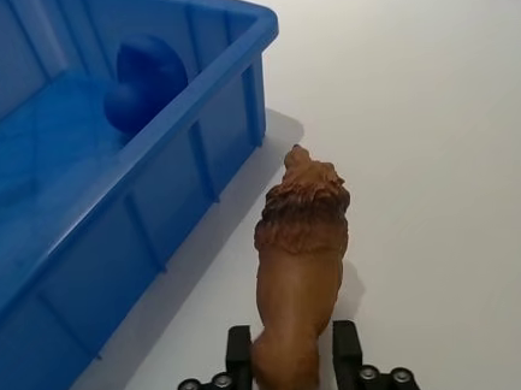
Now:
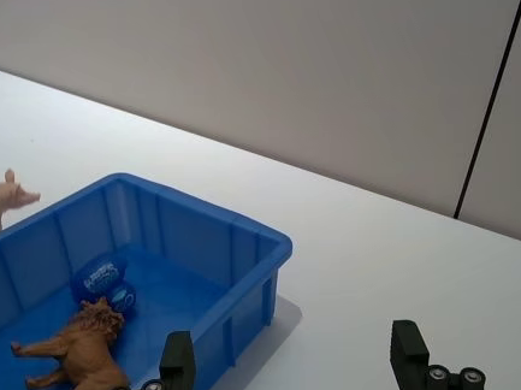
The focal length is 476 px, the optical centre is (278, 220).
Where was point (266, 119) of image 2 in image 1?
out of view
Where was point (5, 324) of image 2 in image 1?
out of view
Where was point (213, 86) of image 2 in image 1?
out of view
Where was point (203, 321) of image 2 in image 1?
[153, 130]
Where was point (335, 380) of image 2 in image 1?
[356, 203]
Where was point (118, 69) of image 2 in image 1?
out of view
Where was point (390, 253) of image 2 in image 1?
[412, 43]
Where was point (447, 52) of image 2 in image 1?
out of view
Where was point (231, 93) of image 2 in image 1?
out of view
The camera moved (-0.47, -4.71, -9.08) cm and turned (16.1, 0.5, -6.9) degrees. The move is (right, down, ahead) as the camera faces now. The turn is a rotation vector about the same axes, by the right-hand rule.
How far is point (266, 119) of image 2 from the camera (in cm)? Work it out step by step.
Match in image 1: out of view, so can't triangulate
Estimated depth ≈ 58.1 cm
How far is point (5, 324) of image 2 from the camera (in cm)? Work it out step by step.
Match in image 1: out of view, so can't triangulate
Estimated depth ≈ 34.5 cm
